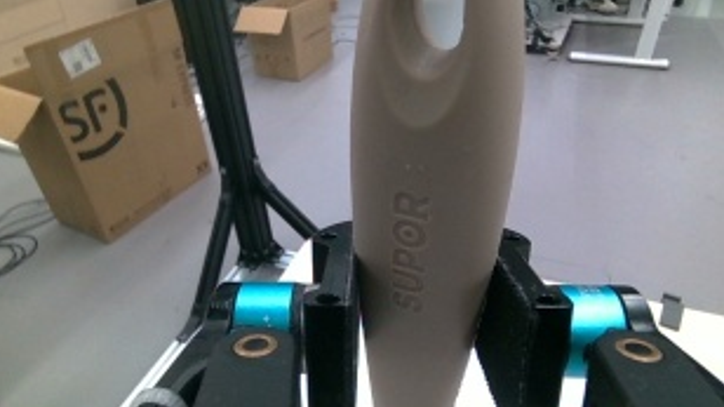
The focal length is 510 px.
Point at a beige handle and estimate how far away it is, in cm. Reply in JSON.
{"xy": [438, 97], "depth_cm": 7.3}
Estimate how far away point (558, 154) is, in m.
2.034
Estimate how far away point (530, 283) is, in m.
0.086
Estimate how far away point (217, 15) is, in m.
1.160
